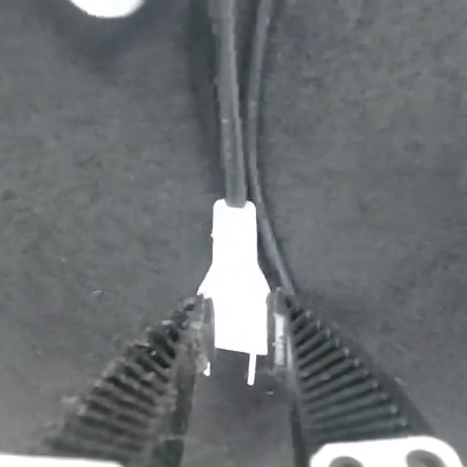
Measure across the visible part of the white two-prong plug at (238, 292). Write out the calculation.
Real size ≈ 1.8 cm
Edge pixels: (198, 291), (268, 293)
Apparent size = sqrt((268 - 198)^2 + (293 - 291)^2) = 70 px
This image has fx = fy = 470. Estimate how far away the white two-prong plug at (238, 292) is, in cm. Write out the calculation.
Depth = focal length * real size / apparent size = 470 * 1.8 / 70 = 12.1 cm
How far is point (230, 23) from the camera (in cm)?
10.0
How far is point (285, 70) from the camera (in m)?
0.105
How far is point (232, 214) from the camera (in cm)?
11.7
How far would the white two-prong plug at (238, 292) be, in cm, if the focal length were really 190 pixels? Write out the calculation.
Depth = focal length * real size / apparent size = 190 * 1.8 / 70 = 4.9 cm
